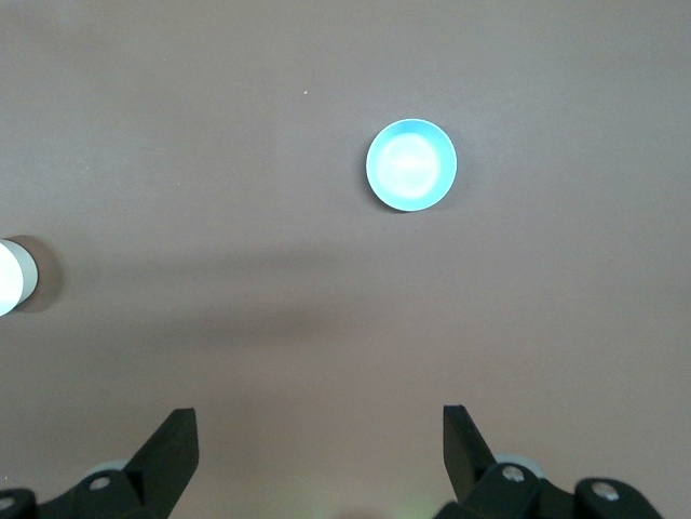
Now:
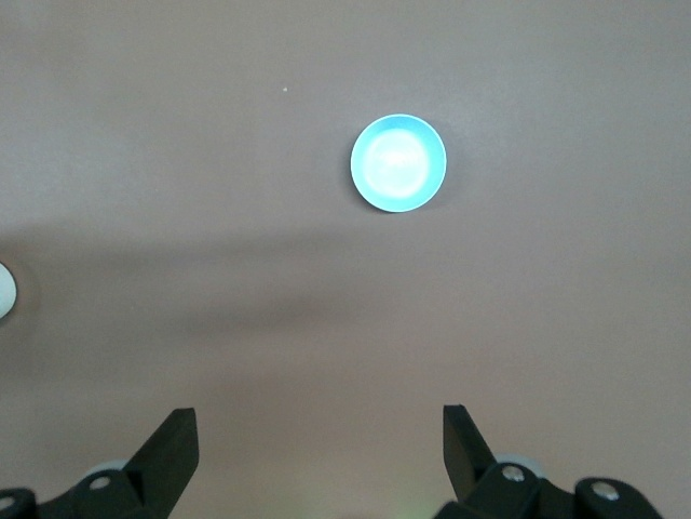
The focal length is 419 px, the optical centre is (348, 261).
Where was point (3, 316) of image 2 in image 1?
[23, 301]
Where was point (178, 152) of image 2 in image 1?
[201, 149]
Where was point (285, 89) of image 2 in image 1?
[306, 92]
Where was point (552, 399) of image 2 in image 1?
[552, 399]
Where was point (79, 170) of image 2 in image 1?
[105, 162]
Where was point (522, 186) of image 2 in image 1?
[527, 191]
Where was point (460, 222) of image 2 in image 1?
[467, 223]
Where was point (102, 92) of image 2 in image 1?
[131, 89]
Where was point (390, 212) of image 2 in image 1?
[401, 211]
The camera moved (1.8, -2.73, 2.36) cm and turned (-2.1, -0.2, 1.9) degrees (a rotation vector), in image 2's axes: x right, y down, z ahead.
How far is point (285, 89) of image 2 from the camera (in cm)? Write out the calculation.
In image 1: (306, 92)
Lens distortion: small
With the camera's turn undone = (306, 92) rotated by (2.1, 0.2, -1.9) degrees = (301, 75)
Parallax in x = 301 - 285 = 16 px
Pixels from centre = 301 - 348 = -47 px
Depth = (focal length × move right - pixels from centre × move ahead) / parallax = (419 × 1.8 - (-47) × 2.36) / 16 = (754.2 - (-110.92)) / 16 = 865.12 / 16 = 54.1 cm
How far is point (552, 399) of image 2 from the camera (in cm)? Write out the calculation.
In image 1: (552, 399)
Lens distortion: small
With the camera's turn undone = (552, 399) rotated by (2.1, 0.2, -1.9) degrees = (556, 376)
Parallax in y = 376 - 399 = -23 px
Pixels from centre = 376 - 261 = 115 px
Depth = (focal length × move down - pixels from centre × move ahead) / parallax = (419 × (-2.73) - 115 × 2.36) / (-23) = (-1143.87 - 271.4) / (-23) = -1415.27 / (-23) = 61.5 cm
